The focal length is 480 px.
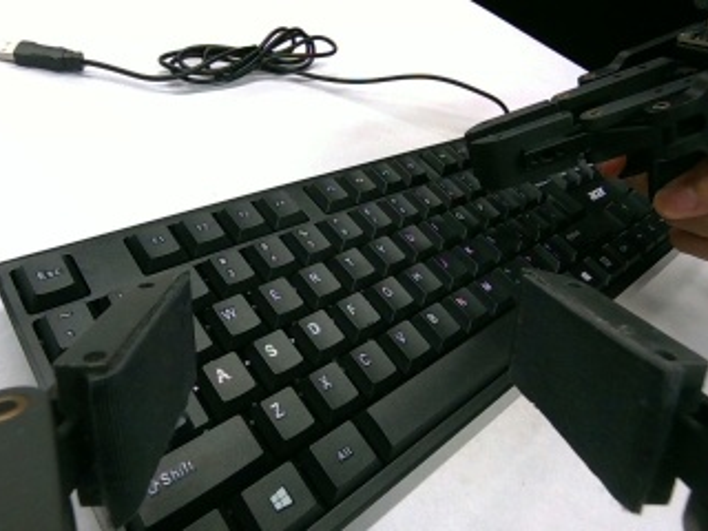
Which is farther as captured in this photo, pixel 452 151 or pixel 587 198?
pixel 587 198

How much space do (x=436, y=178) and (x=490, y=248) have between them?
0.182ft

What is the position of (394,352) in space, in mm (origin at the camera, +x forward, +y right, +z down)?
(180, 15, 32)

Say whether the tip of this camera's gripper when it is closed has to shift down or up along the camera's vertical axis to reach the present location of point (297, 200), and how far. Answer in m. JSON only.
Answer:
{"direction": "up", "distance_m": 0.037}

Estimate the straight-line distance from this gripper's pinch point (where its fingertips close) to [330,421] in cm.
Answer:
5.9

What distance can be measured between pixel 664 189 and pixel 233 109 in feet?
0.748

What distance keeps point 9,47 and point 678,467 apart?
1.105 feet

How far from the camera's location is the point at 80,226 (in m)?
0.194

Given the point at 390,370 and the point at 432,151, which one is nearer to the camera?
the point at 390,370

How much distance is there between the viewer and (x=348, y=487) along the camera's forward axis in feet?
0.463

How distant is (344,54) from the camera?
39.4cm

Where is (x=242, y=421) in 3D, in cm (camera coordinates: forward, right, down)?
(14.1, -3.4, 4.7)

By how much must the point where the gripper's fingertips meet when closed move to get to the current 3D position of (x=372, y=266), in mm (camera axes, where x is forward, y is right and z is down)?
(94, 7, -7)

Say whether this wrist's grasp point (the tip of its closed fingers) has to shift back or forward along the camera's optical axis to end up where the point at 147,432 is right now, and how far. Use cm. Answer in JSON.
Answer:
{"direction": "back", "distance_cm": 4.1}

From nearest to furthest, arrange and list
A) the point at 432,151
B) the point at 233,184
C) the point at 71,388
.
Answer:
the point at 71,388, the point at 233,184, the point at 432,151

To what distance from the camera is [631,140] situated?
0.641 feet

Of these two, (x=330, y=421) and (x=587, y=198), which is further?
(x=587, y=198)

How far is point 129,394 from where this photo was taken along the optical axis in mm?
67

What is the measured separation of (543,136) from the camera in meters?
0.208

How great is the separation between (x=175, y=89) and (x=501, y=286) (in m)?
0.220

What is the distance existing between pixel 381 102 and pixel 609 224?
172mm

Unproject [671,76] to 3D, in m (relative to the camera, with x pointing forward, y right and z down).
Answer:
(0.212, 0.133, -0.080)

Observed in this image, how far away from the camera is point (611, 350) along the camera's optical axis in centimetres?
7.6

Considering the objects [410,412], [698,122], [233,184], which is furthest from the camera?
[233,184]

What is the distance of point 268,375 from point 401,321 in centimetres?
5.8

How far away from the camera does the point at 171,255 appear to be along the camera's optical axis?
171mm

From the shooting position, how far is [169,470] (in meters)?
0.126
